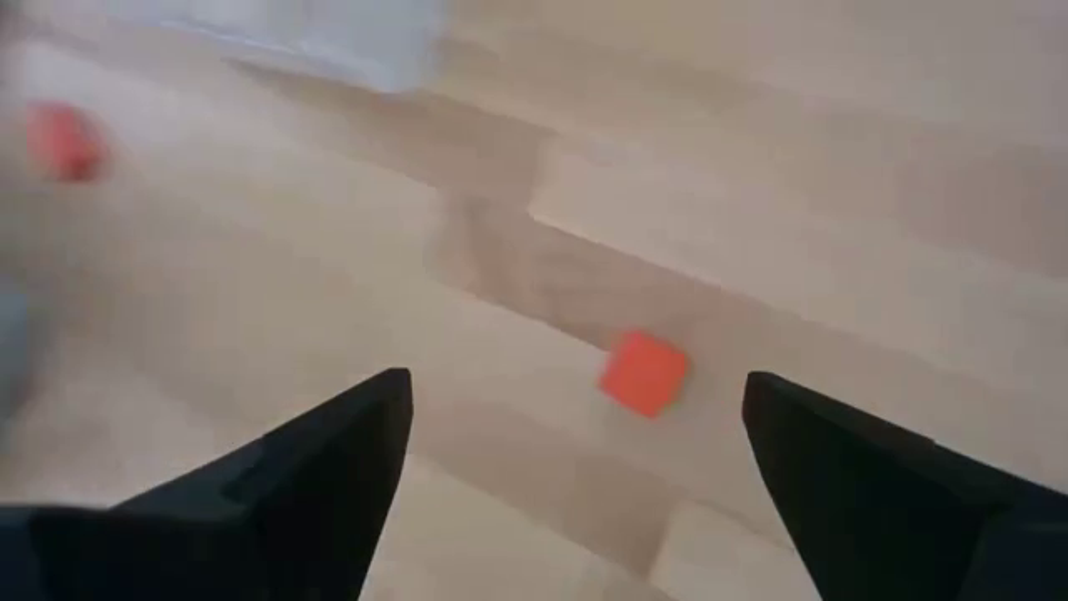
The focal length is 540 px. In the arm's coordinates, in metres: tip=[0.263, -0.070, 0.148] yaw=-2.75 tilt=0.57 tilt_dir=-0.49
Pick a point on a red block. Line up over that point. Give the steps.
Red block: pixel (643, 371)
Spot straight below the gripper: (680, 357)
Error right in the image ≈ -0.018 m
Error up in the image ≈ -0.006 m
Image right, in the arm's axes = (cos(yaw), sin(yaw)) = (cos(-2.75), sin(-2.75)) = (-0.924, -0.382)
Image up, in the arm's axes = (-sin(yaw), cos(yaw)) = (0.382, -0.924)
Move = error right × image right + error up × image up = -0.018 × (-0.924, -0.382) + (-0.006) × (0.382, -0.924) = (0.014, 0.012) m
New position = tip + move = (0.263, -0.070) + (0.014, 0.012) = (0.277, -0.058) m
Length of the move = √(0.014² + 0.012²) = 0.018 m
Lined up before moving (within 0.02 m)? 0.018 < 0.02, so yes
